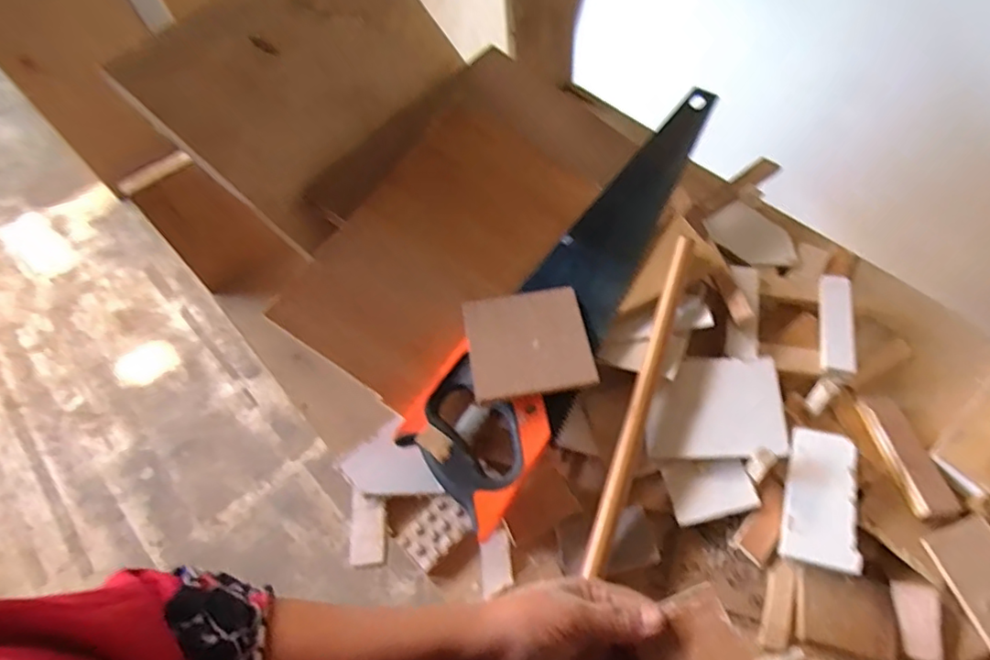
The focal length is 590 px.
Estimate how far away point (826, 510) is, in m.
0.453
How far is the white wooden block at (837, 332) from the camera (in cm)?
54.3
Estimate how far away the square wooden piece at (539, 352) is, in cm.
50.2
